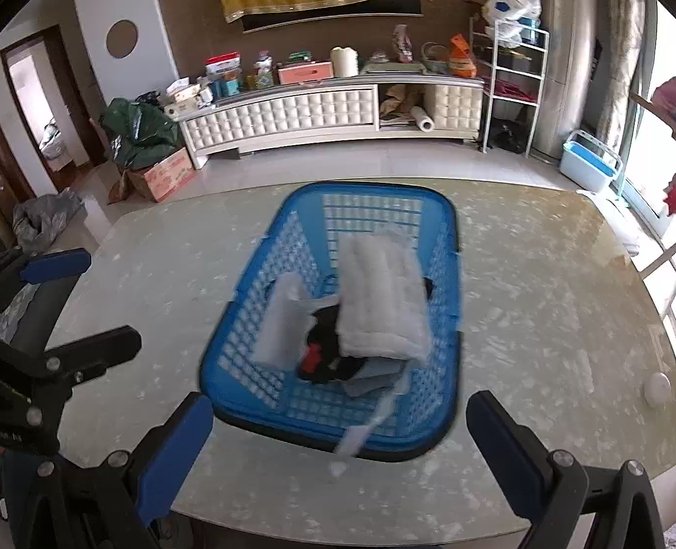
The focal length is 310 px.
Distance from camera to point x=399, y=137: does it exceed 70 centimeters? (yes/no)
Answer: Yes.
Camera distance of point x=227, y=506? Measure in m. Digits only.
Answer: 0.218
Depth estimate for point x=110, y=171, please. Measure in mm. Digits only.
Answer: 2174
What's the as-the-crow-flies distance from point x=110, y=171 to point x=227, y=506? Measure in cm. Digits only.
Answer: 310.6
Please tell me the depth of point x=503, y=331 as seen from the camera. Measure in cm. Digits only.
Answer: 31.5
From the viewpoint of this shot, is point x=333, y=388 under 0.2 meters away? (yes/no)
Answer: No.
